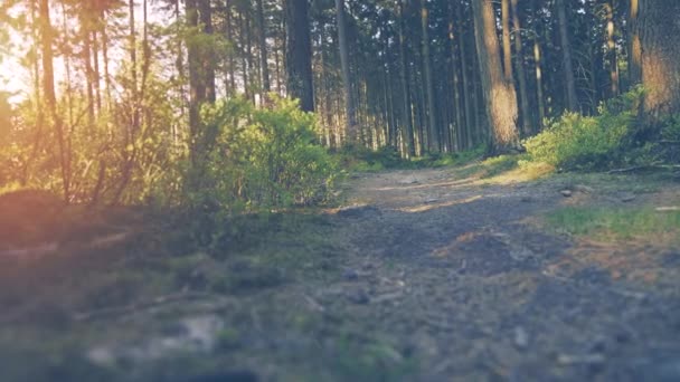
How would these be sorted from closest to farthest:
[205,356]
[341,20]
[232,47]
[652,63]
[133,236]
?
[205,356], [133,236], [232,47], [652,63], [341,20]

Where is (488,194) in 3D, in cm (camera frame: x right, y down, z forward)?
(228, 6, 757)

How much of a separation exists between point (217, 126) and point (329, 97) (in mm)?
35010

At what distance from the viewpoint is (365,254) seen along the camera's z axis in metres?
4.41

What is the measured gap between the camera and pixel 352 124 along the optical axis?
20031mm

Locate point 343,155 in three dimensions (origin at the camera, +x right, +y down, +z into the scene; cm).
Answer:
(15, -135, 1894)

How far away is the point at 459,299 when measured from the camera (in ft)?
10.3

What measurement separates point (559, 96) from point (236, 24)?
2368 centimetres

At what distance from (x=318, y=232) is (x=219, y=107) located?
1624mm

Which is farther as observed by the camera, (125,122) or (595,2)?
(595,2)

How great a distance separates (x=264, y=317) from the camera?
2.52 meters

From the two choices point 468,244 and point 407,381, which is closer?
point 407,381

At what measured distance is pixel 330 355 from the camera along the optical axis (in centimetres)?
213

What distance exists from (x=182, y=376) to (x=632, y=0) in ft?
38.1

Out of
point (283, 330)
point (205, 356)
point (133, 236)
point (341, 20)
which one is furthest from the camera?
point (341, 20)

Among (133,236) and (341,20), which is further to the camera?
(341,20)

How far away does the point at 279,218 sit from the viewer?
5.42m

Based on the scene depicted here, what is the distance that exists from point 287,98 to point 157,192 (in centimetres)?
289

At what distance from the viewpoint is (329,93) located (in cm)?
3888

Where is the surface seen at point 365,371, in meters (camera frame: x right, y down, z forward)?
(0.10, 0.72, 1.97)

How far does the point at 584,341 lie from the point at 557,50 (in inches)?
1367

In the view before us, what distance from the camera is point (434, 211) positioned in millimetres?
6414

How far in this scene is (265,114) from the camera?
19.8ft
